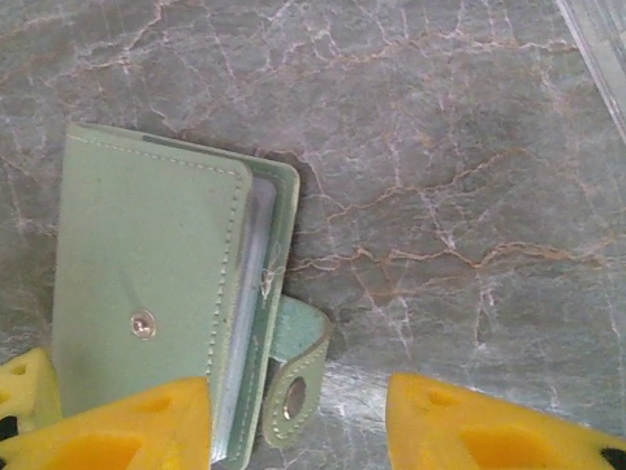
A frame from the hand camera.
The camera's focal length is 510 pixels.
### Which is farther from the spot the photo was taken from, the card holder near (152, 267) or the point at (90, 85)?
I'd go with the point at (90, 85).

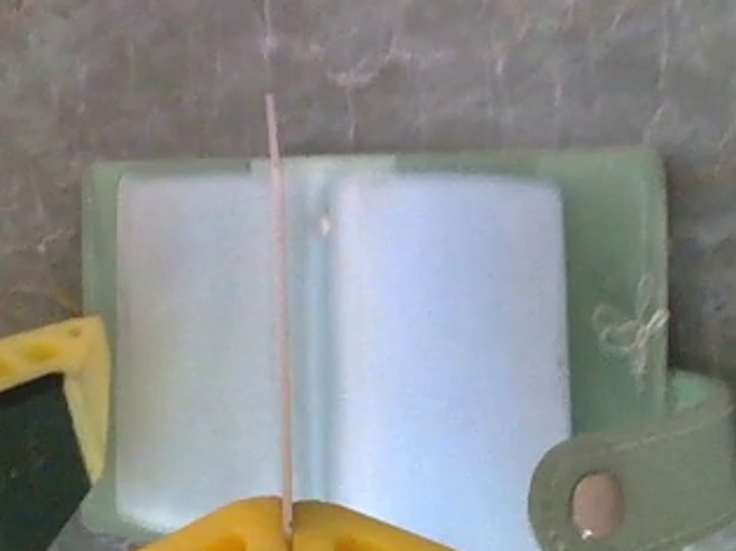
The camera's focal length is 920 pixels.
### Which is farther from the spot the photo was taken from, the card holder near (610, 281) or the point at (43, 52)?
I'd go with the point at (43, 52).

